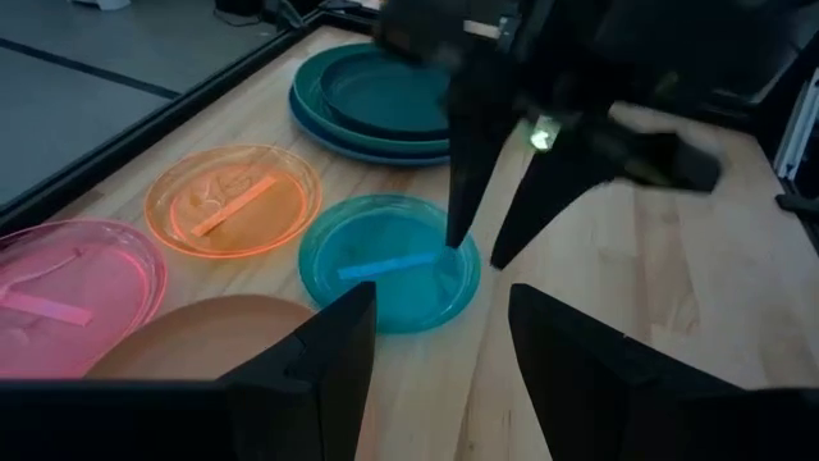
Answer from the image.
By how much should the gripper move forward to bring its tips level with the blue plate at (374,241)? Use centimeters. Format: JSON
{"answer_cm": 26.7}
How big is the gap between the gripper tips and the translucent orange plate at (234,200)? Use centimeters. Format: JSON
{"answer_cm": 35.1}
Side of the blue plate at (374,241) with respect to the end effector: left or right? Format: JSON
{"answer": "left"}
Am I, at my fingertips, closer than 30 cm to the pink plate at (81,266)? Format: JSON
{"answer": false}
